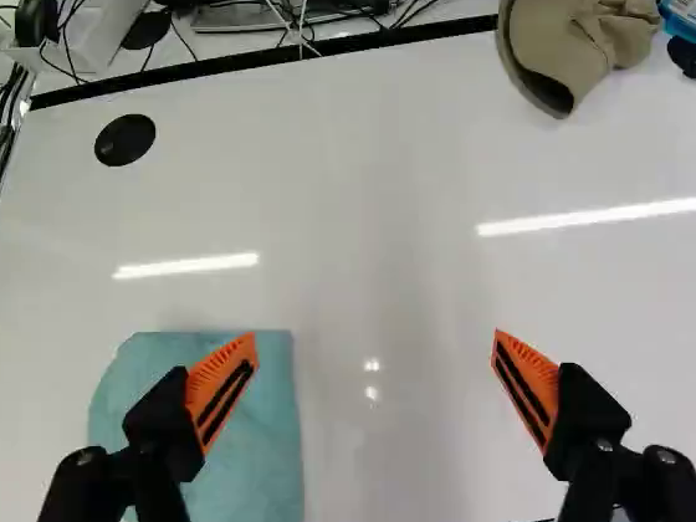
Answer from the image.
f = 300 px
does the spot at pixel (430, 374) sit closer to the lens than the round black disc at (124, 142) does
Answer yes or no. -> Yes.
does the spot at pixel (337, 264) sit closer to the lens than the spot at pixel (409, 72) does
Answer yes or no. -> Yes.
does the spot at pixel (525, 117) sit closer to the lens than the spot at pixel (471, 440) does
Answer yes or no. -> No.
What's the distance from my viewpoint to the spot at pixel (339, 177), in cm? Number only. -> 38.2
The spot at pixel (671, 90) — depth, in cm? Number only. -> 36.0
